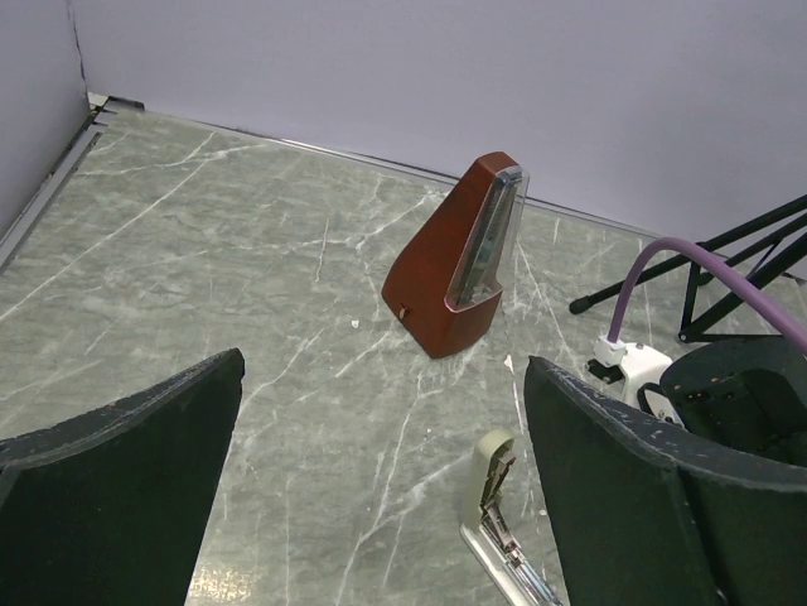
[request] What forward distance along the gripper's pointing direction separates the fingertips from the brown metronome, in cm?
[reply] Counting only the direction the gripper points, the brown metronome is ahead of the jaw tips by 23.7 cm.
[request] Should the hand be moved left or right to match up with the brown metronome?
[reply] From the hand's current position, the brown metronome is to the right.
